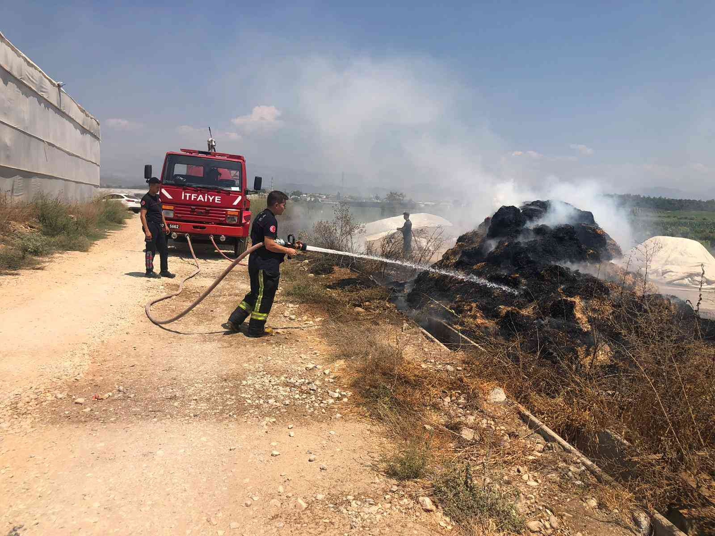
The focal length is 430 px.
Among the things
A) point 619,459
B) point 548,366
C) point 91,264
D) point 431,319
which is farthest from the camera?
point 91,264

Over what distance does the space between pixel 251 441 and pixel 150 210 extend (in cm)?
584

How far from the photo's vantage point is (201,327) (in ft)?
18.6

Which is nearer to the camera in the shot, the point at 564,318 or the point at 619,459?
the point at 619,459

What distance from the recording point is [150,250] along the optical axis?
25.8 ft

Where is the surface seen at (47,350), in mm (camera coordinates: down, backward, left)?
(808, -4207, 3026)

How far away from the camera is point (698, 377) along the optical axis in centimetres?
309

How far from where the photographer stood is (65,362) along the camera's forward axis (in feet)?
13.3

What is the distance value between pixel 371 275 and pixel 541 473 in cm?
688

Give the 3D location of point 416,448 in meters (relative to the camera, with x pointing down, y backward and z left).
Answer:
(1.31, -3.12, -0.43)

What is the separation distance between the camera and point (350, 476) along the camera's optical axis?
2.87m

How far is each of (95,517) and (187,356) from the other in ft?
7.90

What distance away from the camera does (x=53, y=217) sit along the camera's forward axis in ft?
36.6

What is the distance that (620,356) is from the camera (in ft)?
15.6

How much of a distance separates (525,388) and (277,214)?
141 inches

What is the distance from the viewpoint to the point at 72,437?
116 inches

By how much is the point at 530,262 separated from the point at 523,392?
3.52 metres

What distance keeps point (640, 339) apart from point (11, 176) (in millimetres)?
14836

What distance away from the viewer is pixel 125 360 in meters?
4.30

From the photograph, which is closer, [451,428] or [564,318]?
[451,428]

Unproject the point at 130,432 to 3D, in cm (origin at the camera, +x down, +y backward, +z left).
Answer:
(117, -308, 162)

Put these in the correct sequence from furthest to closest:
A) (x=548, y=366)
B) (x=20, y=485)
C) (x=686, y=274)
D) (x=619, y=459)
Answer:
(x=686, y=274), (x=548, y=366), (x=619, y=459), (x=20, y=485)

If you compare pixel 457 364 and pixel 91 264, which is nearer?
pixel 457 364
